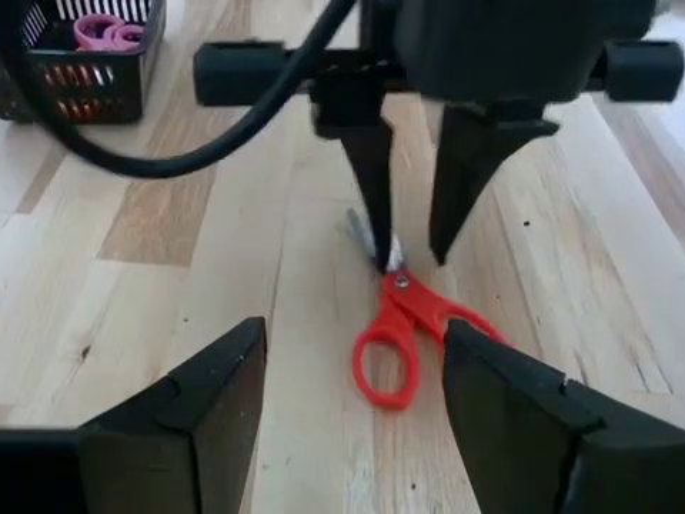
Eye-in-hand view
Before approaching the pink scissors at pixel (104,34), how far must I move horizontally and vertically to be lined up? Answer in inches. Roughly is fine.
left by 6, up by 4
How far away along the pointing direction is the pink scissors at pixel (104,34) from the gripper fingertips? Answer in inches. Roughly is fine.
11
